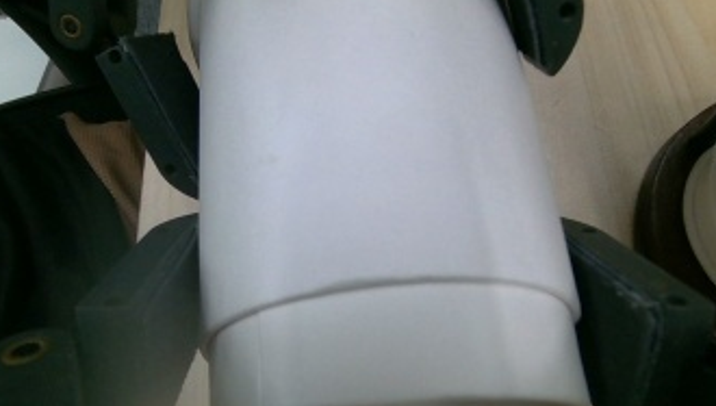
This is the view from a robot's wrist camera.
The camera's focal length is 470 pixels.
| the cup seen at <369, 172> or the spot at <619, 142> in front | the cup seen at <369, 172> |
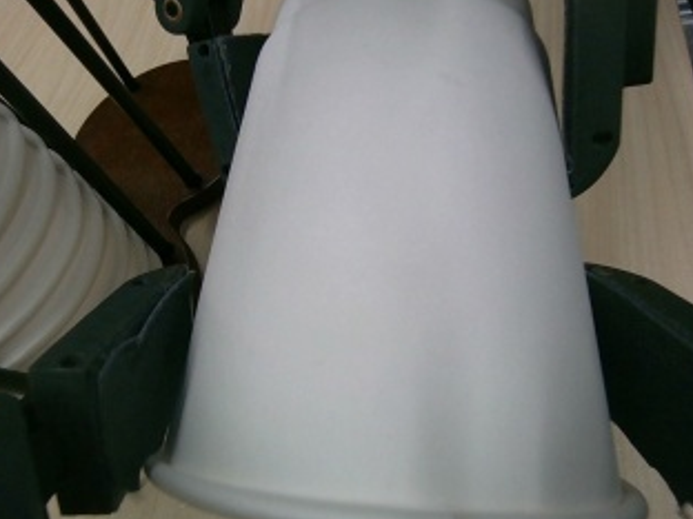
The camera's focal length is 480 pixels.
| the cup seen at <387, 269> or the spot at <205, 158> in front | the cup seen at <387, 269> |
